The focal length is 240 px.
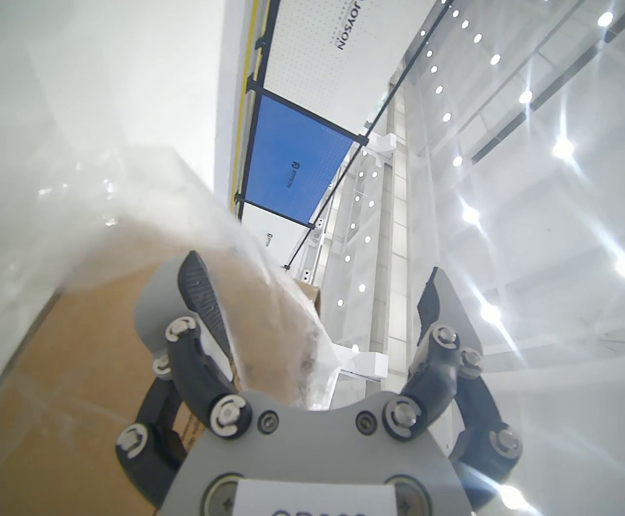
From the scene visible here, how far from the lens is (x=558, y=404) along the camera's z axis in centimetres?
274.8

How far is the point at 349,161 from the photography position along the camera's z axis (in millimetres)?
2415

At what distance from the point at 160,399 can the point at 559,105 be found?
229.12 inches

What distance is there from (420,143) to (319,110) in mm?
5847

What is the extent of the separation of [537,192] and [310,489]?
5.304 metres

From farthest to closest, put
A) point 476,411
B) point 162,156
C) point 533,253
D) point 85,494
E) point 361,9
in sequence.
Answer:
point 533,253
point 361,9
point 162,156
point 85,494
point 476,411

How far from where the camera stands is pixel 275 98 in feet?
6.615

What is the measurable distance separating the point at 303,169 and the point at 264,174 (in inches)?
19.65

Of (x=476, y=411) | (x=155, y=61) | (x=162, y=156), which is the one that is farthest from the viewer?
(x=162, y=156)

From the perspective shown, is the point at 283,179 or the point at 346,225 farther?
the point at 346,225

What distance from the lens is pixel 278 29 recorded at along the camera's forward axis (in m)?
1.616

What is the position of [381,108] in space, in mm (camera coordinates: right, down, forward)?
(533, -1284, 1960)

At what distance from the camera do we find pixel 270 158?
2.530 metres

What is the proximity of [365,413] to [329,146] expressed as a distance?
8.247 ft

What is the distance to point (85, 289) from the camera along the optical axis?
137 mm

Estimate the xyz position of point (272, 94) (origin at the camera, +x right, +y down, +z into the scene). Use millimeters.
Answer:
(-408, -1436, 1992)

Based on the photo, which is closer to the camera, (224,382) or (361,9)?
(224,382)

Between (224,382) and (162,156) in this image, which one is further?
(162,156)

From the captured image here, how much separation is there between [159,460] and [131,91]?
186mm

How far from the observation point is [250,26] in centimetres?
150.9

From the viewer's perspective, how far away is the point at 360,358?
5350 mm

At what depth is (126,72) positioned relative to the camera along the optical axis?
0.123 m

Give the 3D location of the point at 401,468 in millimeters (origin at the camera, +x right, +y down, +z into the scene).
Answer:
(19, 48, 51)
